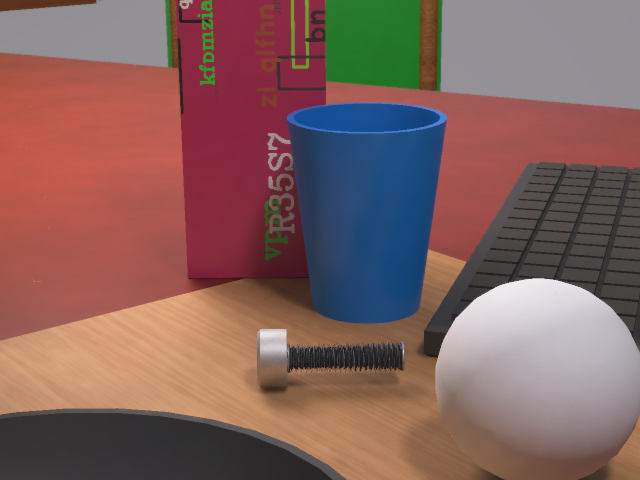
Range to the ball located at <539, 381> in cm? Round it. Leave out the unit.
36
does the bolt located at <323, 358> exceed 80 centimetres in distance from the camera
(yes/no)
no
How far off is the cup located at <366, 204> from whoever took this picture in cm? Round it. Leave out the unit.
52
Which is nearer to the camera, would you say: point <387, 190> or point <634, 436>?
point <634, 436>
